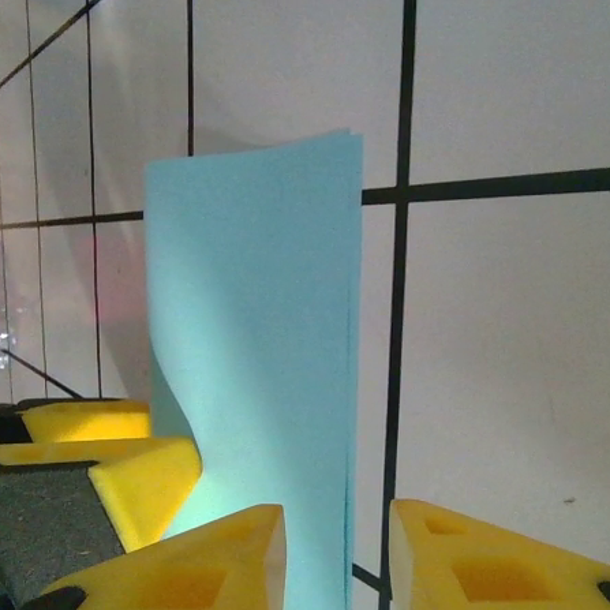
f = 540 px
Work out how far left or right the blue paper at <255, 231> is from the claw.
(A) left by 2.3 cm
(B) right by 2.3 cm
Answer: A
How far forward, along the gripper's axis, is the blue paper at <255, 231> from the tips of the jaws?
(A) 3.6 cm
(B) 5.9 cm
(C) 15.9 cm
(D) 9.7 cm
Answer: D
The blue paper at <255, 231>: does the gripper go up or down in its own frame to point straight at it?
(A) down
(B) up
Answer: B
